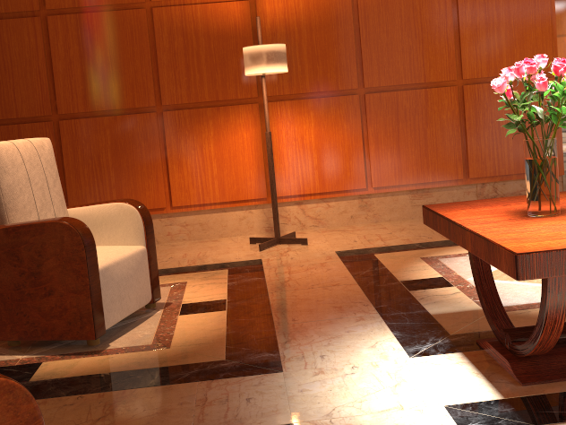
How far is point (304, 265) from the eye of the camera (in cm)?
504

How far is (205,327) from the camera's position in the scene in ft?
12.6

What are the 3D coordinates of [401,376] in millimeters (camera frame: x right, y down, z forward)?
(438, 601, 2949)

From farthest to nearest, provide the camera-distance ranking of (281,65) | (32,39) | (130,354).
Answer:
1. (32,39)
2. (281,65)
3. (130,354)

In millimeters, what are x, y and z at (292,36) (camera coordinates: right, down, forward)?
(74, -1380, 6167)

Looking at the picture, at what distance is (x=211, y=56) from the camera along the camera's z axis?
6149mm

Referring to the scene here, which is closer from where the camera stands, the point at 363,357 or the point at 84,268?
the point at 363,357

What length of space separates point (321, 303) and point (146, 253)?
954 millimetres

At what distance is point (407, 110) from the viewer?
6305 millimetres

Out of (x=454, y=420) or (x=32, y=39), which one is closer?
(x=454, y=420)

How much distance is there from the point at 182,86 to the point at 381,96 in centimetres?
158

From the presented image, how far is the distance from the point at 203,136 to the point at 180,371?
3.25 meters

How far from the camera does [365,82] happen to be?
6253 mm

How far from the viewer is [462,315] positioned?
3.65 metres

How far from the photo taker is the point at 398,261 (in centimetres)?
491

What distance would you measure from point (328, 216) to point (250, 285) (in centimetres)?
193

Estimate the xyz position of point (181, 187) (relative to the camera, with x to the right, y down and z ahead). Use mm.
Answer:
(-801, -196, 6270)

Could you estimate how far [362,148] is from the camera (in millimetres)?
6319

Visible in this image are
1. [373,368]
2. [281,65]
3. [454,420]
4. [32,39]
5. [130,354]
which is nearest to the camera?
[454,420]

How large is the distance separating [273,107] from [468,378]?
3.74 m

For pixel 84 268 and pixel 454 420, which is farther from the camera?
pixel 84 268

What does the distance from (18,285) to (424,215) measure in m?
1.88

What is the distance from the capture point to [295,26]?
6.16 metres
